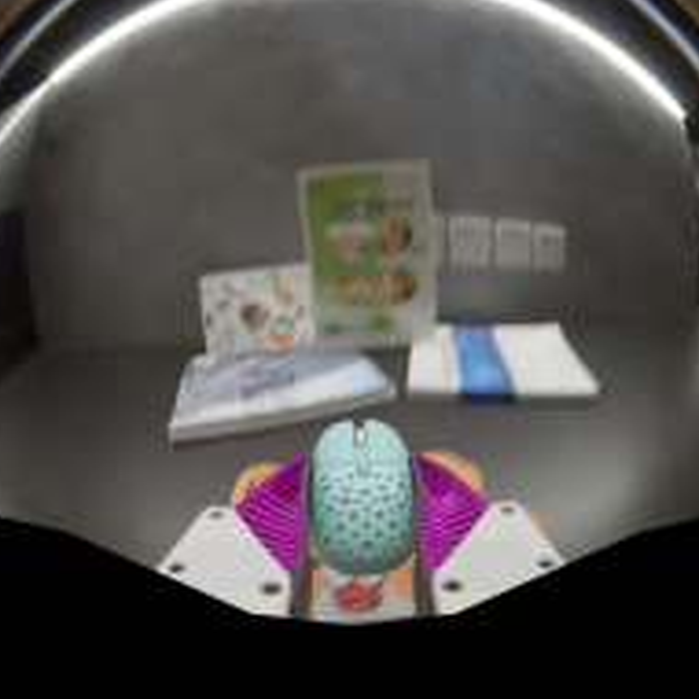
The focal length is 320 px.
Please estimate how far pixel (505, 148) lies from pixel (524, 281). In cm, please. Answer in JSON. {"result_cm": 29.0}
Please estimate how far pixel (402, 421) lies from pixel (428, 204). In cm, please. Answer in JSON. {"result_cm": 34.6}
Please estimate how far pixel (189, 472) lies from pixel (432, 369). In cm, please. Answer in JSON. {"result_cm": 35.3}
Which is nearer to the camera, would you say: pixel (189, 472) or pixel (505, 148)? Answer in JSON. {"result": "pixel (189, 472)"}
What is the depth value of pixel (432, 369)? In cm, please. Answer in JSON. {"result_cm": 46.2}
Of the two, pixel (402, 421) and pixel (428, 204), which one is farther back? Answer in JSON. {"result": "pixel (428, 204)"}
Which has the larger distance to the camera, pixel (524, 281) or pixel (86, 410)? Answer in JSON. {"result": "pixel (524, 281)"}
